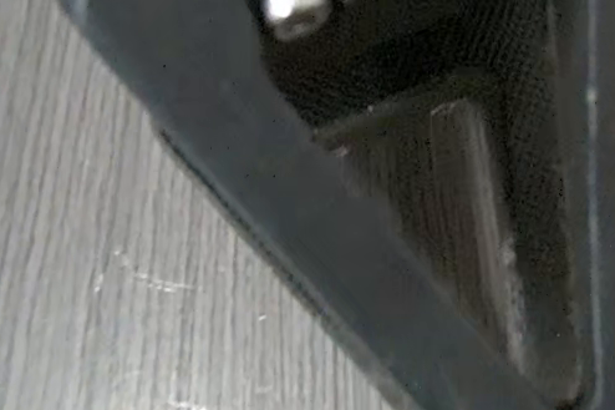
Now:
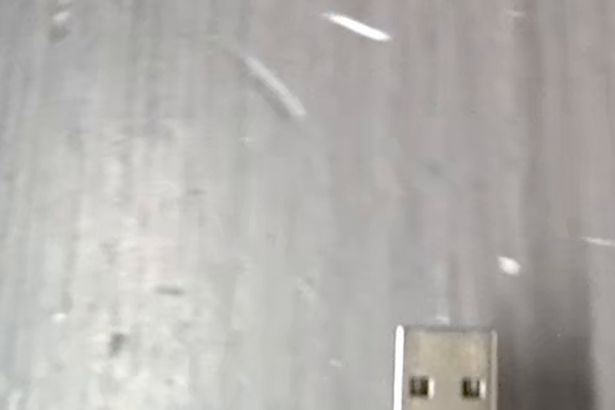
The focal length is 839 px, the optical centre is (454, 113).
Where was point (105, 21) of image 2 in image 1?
out of view
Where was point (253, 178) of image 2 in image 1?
out of view
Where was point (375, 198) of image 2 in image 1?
out of view
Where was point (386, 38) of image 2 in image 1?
out of view
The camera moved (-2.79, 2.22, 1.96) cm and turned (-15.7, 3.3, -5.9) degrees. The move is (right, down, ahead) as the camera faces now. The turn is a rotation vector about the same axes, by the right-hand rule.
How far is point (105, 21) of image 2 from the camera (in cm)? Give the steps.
In image 1: out of view, so can't triangulate
Estimated depth ≈ 13.9 cm
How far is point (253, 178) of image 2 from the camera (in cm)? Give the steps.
In image 1: out of view, so can't triangulate
Estimated depth ≈ 12.9 cm
